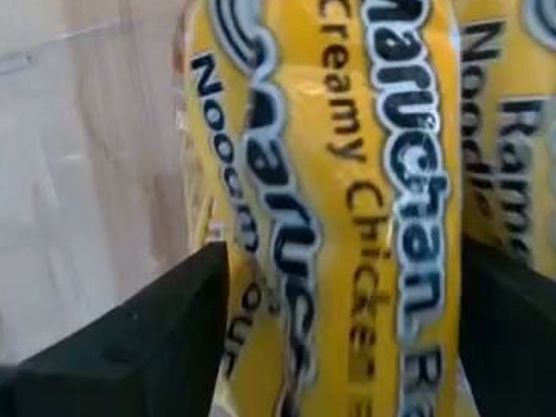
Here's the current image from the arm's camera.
How big a vertical shift, in the gripper's frame, aims the gripper at the yellow packet seen at (334, 180)? A rough figure will do. Don't use digits.
three centimetres up

